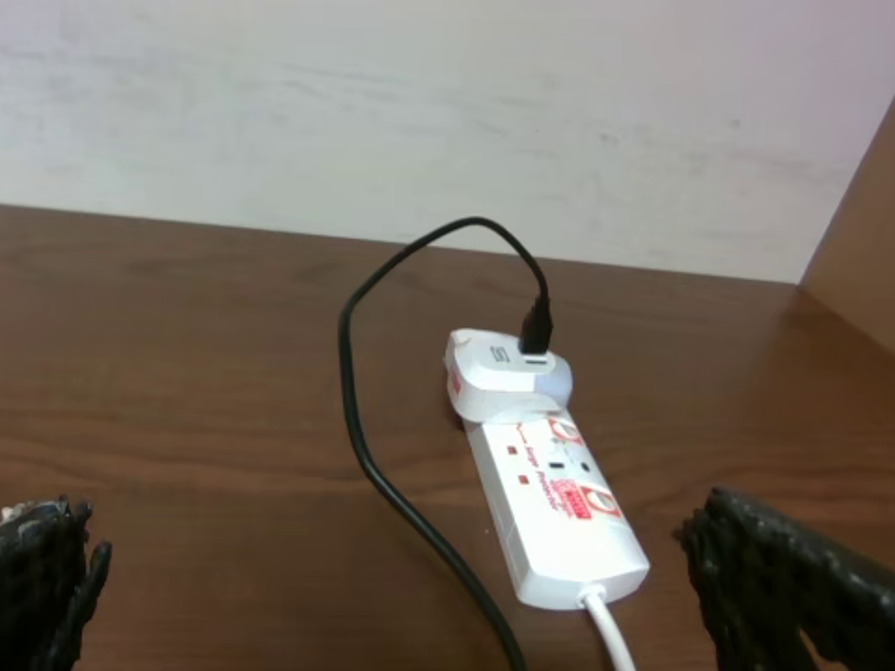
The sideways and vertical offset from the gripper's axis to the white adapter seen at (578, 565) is 0.09 m to the right and 0.13 m down.
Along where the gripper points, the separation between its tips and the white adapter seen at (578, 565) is 0.13 m.
